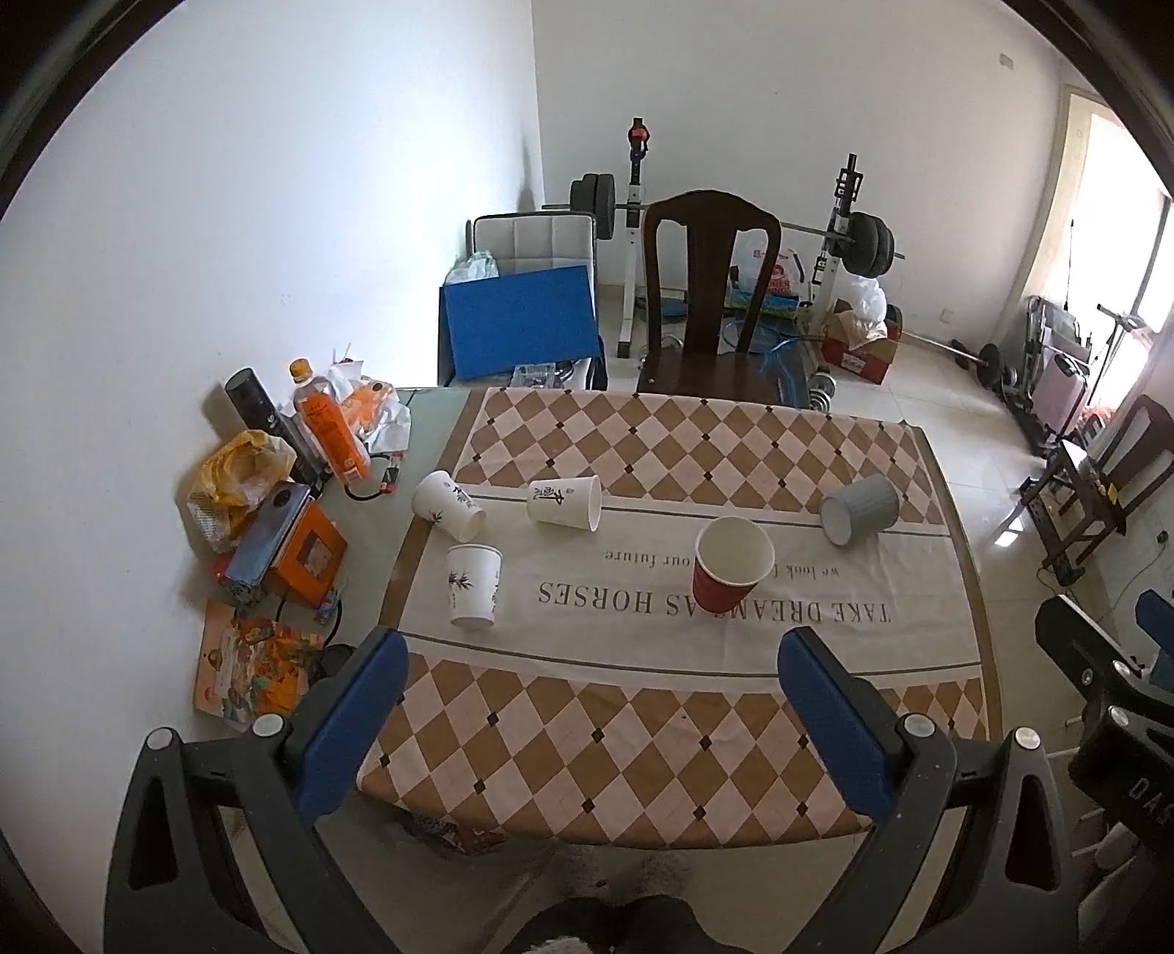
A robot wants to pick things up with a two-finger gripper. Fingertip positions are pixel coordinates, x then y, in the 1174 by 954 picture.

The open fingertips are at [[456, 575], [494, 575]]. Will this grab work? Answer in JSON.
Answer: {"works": false, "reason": "too_narrow"}

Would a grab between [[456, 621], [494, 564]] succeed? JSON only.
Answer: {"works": false, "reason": "too_narrow"}

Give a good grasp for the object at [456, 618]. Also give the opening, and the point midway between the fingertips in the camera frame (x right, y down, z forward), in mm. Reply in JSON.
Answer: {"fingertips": [[445, 591], [505, 586]], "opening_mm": 76, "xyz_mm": [-141, 113, 536]}

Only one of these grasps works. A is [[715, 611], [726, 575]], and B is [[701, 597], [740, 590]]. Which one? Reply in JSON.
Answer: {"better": "A", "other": "finger_hits_object"}

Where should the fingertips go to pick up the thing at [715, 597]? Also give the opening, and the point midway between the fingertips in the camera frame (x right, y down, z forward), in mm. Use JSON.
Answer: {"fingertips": [[682, 574], [757, 595]], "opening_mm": 90, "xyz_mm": [146, 98, 483]}

